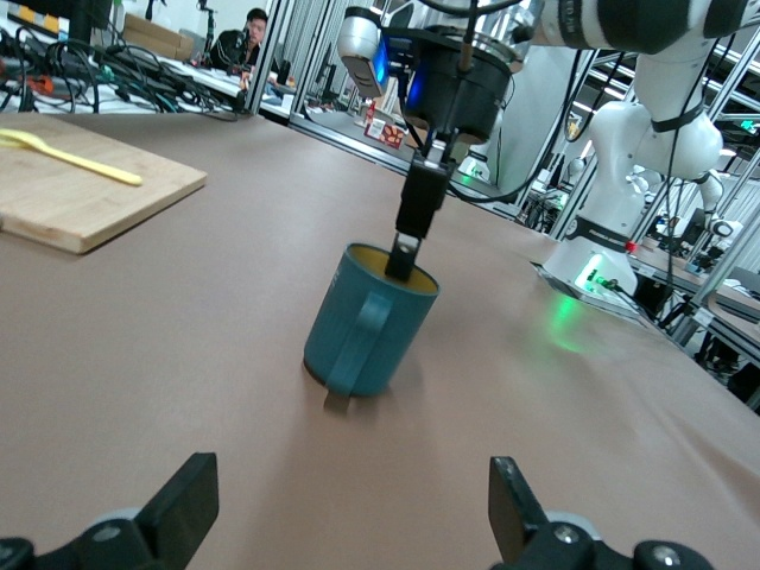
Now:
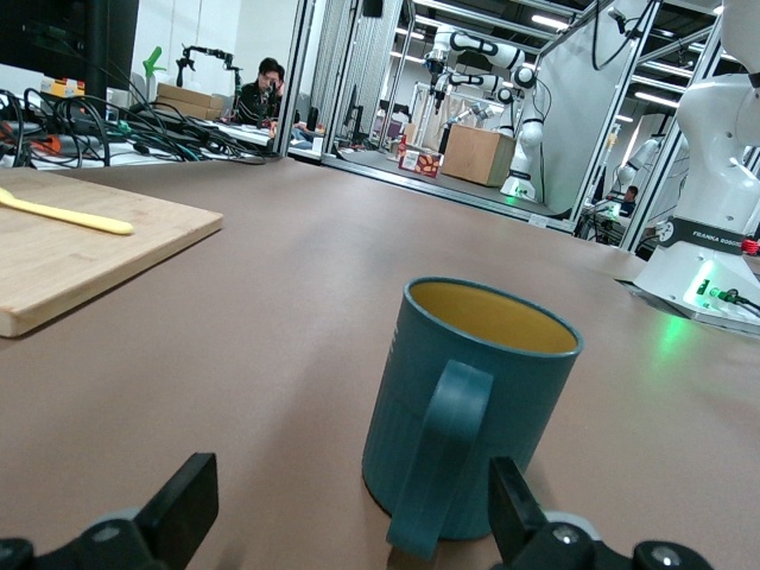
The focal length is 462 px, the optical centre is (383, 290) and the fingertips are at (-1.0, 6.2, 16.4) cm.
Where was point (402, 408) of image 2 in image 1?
[338, 318]
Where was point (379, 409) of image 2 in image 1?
[321, 317]
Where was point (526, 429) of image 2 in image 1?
[404, 334]
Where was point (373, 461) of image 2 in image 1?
[316, 345]
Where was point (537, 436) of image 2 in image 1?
[409, 340]
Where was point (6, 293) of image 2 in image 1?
[72, 224]
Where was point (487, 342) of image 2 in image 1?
[390, 284]
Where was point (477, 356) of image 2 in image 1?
[385, 291]
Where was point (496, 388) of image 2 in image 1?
[393, 308]
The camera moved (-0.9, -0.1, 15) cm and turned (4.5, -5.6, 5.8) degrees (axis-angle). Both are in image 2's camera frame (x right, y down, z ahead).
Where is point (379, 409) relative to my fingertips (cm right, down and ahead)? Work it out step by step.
Same point in image 1: (321, 317)
Lens distortion: small
With the camera's turn undone = (321, 317) rotated by (-4.5, 5.6, -5.8) degrees = (371, 357)
Parallax in y = 357 − 409 = -52 px
Pixels from centre = 357 − 290 = 67 px
Depth = (focal length × move down − pixels from centre × move ahead) ÷ parallax = (462 × (-0.1) − 67 × 15) ÷ (-52) = (-46.2 − 1005) ÷ (-52) = -1051.2 ÷ (-52) = 20.2 cm
Right of the camera = (x − centre x) × depth ÷ focal length = (379 − 383) × 20.2 ÷ 462 = -0.2 cm
Down from the camera = (y − centre y) × depth ÷ focal length = (409 − 290) × 20.2 ÷ 462 = 5.2 cm
From the fingertips = (right, down, depth) − fingertips = (-0.2, 5.2, 20.2) − (-1.0, 6.2, 16.4) = (0.8, -1.0, 3.8) cm
Would the fingertips close on that exact spot? no
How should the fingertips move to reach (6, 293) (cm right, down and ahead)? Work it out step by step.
Same point in image 1: (72, 224)
Lens distortion: small
With the camera's turn undone = (72, 224) rotated by (-4.5, 5.6, -5.8) degrees = (132, 291)
Parallax in x = 132 − 6 = 126 px
Pixels from centre = 132 − 383 = -251 px
Depth = (focal length × move right − pixels from centre × move ahead) ÷ parallax = (462 × (-0.9) − (-251) × 15) ÷ 126 = (-415.8 − (-3765)) ÷ 126 = 3349.2 ÷ 126 = 26.6 cm
Right of the camera ≈ -22.0 cm
Down from the camera ≈ 0.2 cm
From the fingertips = (right, down, depth) − fingertips = (-22.0, 0.2, 26.6) − (-1.0, 6.2, 16.4) = (-21.0, -6.0, 10.2) cm
Would the fingertips close on that exact spot? no
